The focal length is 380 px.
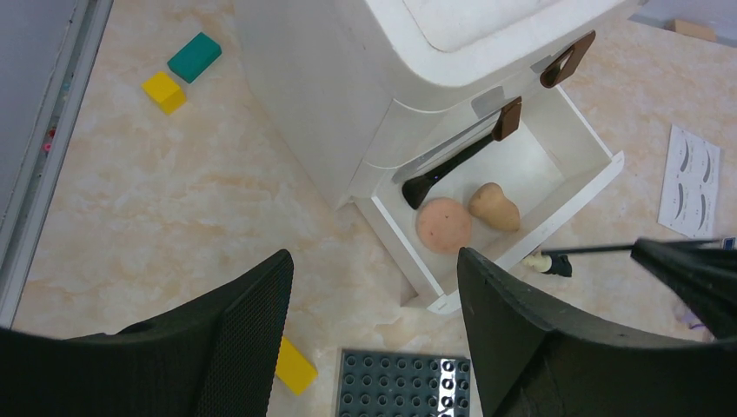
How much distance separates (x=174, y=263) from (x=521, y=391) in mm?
334

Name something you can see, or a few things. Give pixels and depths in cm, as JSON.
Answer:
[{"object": "peach puff", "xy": [444, 224], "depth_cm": 37.9}]

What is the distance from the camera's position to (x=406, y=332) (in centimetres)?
37.0

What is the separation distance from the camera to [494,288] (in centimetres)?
10.3

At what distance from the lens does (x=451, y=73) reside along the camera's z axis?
0.15m

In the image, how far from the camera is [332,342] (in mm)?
353

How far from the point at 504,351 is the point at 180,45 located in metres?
0.43

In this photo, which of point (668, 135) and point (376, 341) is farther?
point (668, 135)

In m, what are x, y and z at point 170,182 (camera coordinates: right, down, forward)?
(-0.194, -0.025, 0.356)

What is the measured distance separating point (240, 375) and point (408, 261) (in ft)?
0.81

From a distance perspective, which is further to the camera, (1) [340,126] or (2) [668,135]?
(2) [668,135]

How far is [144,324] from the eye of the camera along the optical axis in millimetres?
79

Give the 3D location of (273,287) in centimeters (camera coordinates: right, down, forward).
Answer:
(-3.2, 2.5, 11.9)

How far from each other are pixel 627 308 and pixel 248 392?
1.542ft

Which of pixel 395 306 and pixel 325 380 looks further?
pixel 395 306

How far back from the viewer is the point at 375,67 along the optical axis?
16.1cm

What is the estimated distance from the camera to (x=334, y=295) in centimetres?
36.4

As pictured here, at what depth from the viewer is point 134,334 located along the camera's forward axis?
66mm
